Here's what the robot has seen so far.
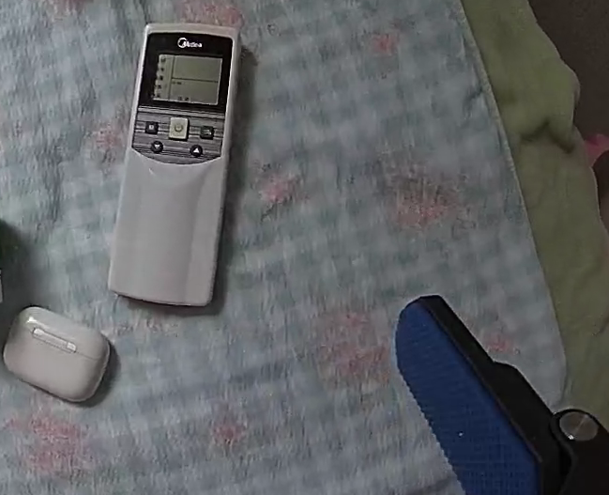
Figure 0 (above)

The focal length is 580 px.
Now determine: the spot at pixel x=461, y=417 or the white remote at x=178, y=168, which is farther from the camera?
The white remote at x=178, y=168.
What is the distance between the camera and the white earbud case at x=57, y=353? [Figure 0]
31 centimetres.
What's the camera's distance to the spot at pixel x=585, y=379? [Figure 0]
37 centimetres.
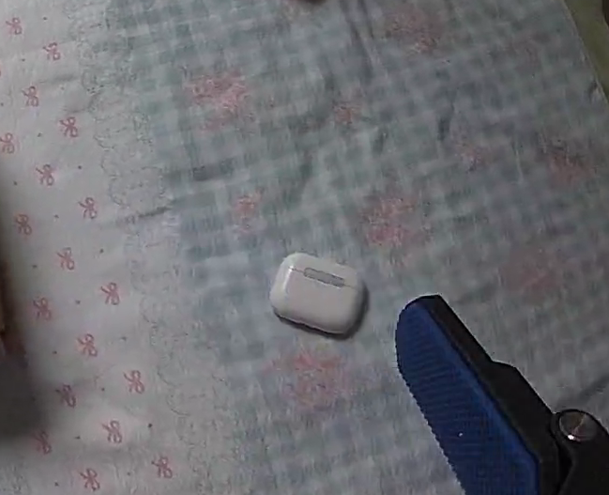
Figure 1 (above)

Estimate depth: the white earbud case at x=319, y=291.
36 centimetres.
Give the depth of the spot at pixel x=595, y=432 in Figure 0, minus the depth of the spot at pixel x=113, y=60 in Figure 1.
-29 centimetres.
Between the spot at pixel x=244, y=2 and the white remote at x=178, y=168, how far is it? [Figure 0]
11 centimetres.
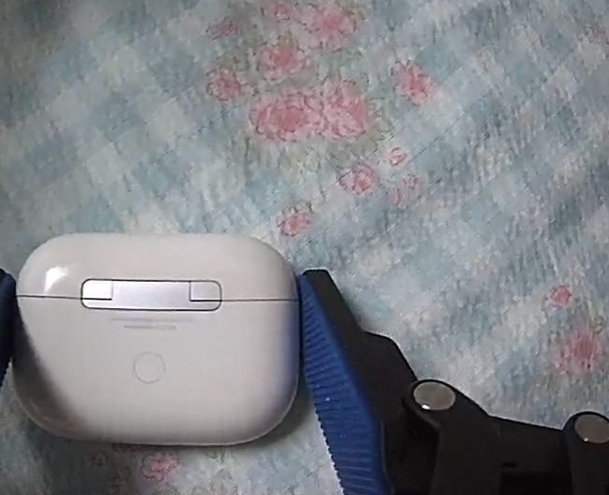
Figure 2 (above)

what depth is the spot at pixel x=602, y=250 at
14 centimetres.
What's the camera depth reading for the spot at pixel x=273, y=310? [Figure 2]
11 centimetres.
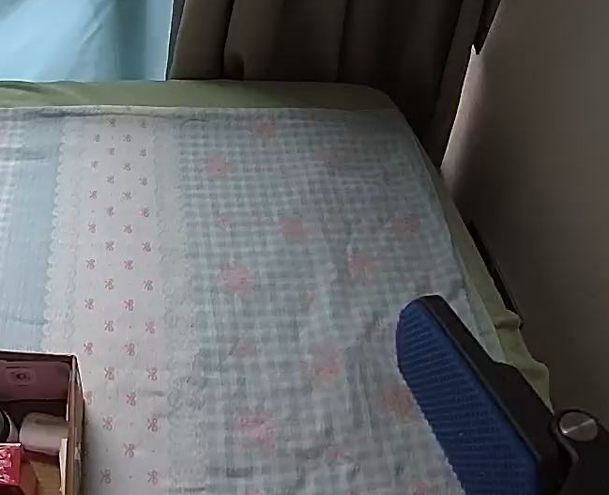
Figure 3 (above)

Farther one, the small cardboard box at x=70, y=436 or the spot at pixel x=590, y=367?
The spot at pixel x=590, y=367.
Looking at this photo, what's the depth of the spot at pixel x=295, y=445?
59 centimetres.
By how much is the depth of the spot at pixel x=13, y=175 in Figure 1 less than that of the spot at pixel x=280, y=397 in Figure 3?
27 centimetres.
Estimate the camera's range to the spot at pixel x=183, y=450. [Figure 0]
33 centimetres.
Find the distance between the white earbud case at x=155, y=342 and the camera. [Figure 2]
10 centimetres.
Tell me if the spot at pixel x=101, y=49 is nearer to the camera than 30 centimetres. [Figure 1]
No.
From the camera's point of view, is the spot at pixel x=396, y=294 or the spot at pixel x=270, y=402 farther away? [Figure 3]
The spot at pixel x=396, y=294.
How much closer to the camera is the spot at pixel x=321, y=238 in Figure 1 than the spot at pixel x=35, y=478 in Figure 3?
10 centimetres.
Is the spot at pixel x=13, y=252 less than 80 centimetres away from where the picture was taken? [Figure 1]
Yes.
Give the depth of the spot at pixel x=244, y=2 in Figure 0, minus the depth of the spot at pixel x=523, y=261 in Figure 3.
-61 centimetres.
